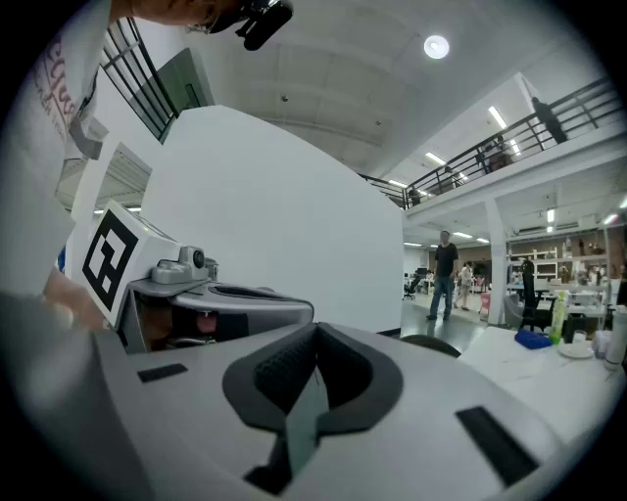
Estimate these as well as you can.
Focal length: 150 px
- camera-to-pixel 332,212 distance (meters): 1.83
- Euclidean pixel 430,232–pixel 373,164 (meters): 3.80
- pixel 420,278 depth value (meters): 5.67
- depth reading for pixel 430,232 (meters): 5.17
